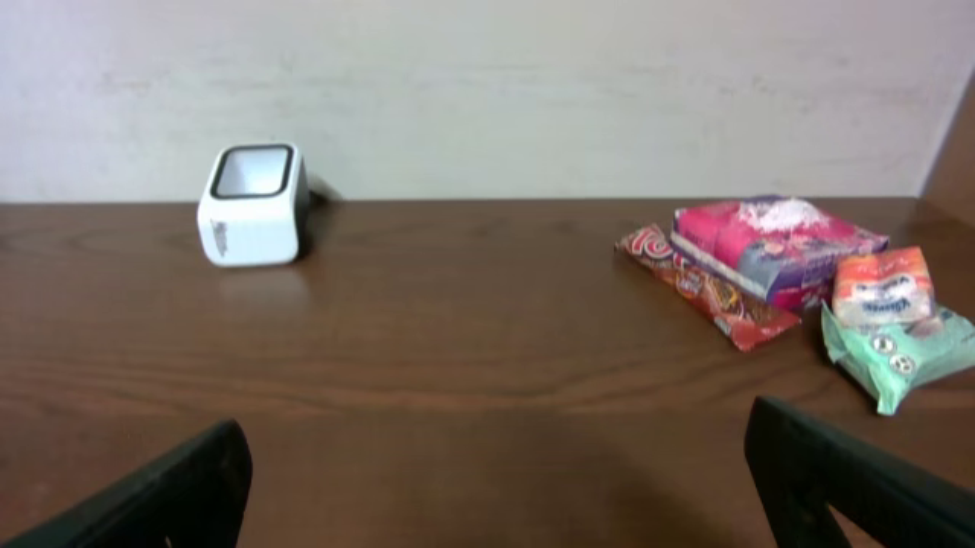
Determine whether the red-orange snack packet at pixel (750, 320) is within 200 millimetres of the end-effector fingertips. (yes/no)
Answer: No.
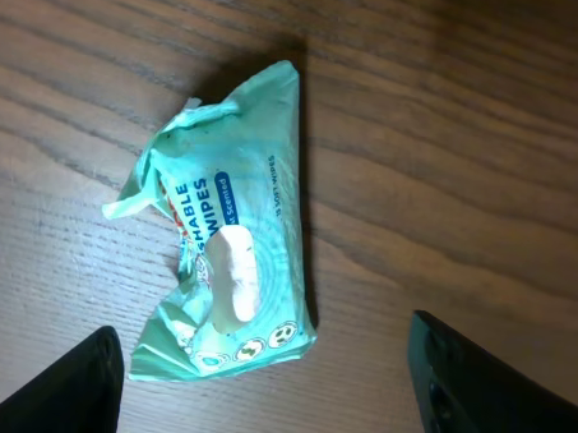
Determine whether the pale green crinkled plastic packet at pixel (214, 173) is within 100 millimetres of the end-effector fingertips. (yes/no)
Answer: Yes.
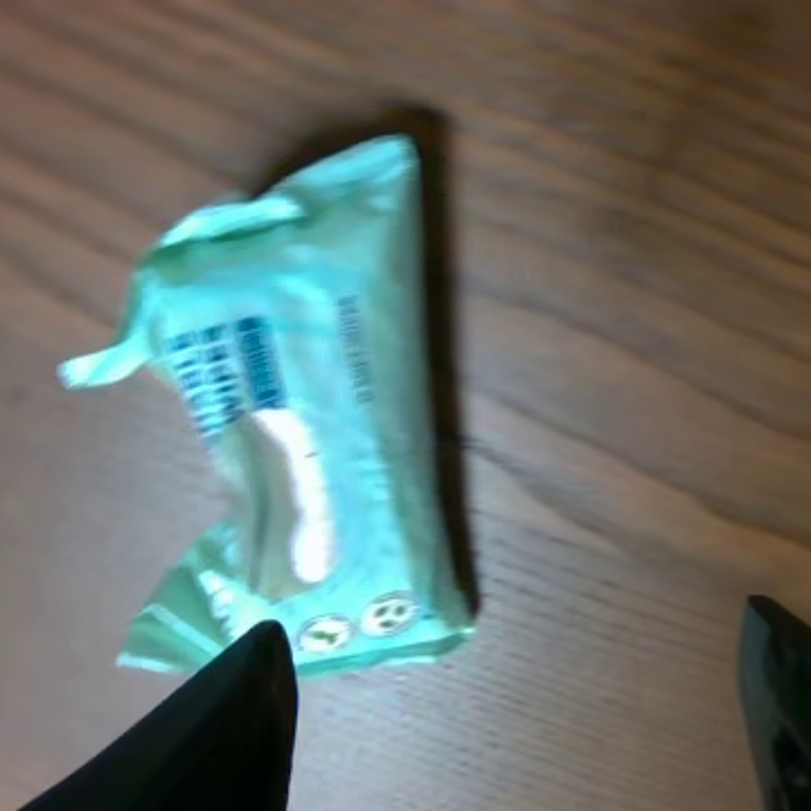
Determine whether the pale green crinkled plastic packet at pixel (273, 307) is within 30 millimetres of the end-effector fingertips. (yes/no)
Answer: No.
